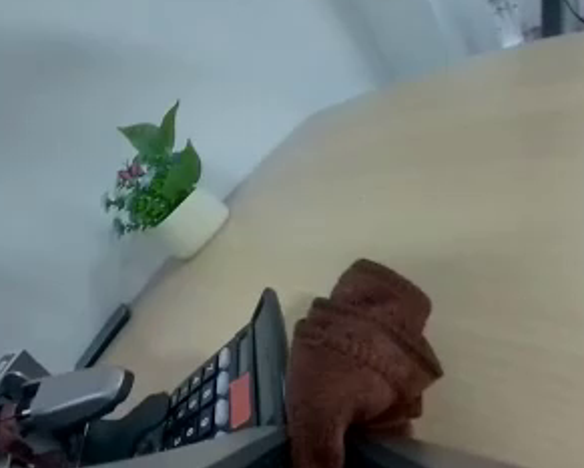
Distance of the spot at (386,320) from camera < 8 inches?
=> Yes
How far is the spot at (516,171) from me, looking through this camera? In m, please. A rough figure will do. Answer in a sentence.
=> The spot at (516,171) sits 0.20 meters from the camera.
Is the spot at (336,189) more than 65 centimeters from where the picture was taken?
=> No
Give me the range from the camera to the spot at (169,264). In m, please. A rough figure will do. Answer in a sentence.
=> Along the camera's viewing axis, the spot at (169,264) is 0.56 meters out.
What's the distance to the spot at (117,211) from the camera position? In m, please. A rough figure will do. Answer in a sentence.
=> The range from the camera to the spot at (117,211) is 0.48 meters.
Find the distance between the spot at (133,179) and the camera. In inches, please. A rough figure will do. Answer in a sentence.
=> The distance from the camera to the spot at (133,179) is 18 inches.
